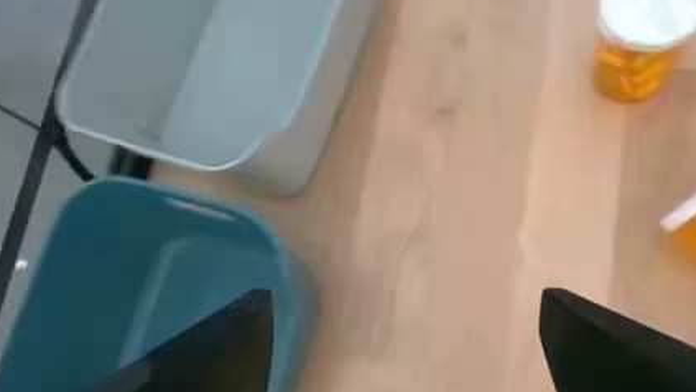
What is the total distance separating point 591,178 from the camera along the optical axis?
28.2 centimetres

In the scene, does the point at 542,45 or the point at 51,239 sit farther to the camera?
the point at 542,45

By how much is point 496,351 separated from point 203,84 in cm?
26.2

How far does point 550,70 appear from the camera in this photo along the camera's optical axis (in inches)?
12.06

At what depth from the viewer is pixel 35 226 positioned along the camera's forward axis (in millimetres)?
1502

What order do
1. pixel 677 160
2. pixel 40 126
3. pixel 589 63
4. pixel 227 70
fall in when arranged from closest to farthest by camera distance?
pixel 677 160 → pixel 589 63 → pixel 227 70 → pixel 40 126

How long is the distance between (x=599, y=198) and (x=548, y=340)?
20.3 cm

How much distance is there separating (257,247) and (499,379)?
15.6 cm

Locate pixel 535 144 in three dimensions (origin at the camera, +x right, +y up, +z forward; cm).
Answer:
(10.5, 2.9, 29.7)

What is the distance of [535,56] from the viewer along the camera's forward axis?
31.1cm

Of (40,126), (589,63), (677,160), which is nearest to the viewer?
(677,160)

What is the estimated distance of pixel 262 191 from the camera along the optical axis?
31.4 centimetres

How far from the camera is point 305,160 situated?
31.4cm

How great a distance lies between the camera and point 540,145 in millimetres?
296

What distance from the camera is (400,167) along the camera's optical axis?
31.9cm

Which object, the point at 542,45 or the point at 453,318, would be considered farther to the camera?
the point at 542,45

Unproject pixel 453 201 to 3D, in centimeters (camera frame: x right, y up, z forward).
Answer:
(6.0, -0.4, 30.3)

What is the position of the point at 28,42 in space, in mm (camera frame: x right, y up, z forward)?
(-1012, 486, 1730)

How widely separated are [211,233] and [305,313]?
8.7 centimetres

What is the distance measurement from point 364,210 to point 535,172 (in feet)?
0.327

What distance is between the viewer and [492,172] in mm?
300

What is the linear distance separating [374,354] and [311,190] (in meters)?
0.107

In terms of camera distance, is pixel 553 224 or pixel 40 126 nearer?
pixel 553 224
